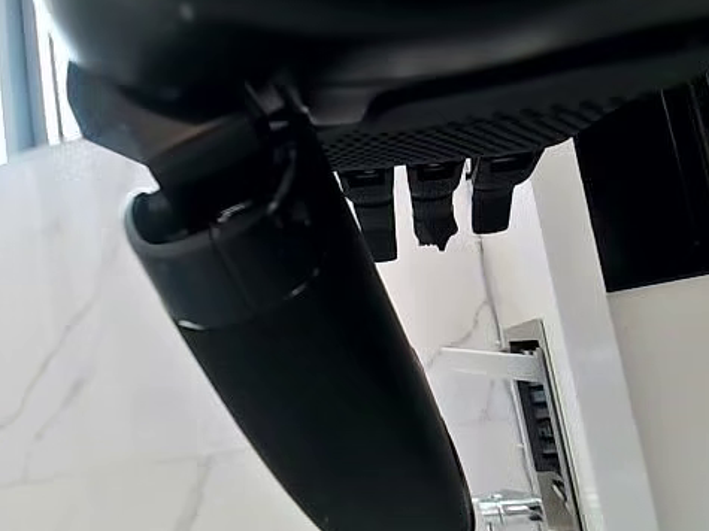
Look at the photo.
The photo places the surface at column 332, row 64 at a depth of 55 mm.
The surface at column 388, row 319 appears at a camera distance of 71 mm.
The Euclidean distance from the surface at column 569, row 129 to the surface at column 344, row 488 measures 69 mm.
